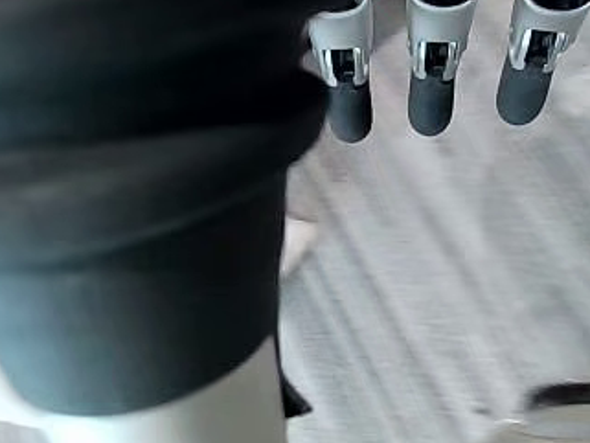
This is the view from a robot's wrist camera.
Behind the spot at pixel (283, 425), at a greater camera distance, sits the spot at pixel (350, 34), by 7 centimeters.
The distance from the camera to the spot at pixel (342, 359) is 69 centimeters.
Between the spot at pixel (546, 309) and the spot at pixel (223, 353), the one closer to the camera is the spot at pixel (223, 353).
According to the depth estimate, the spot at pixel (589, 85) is 55 centimeters from the camera.
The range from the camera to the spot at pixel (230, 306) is 6 centimeters.
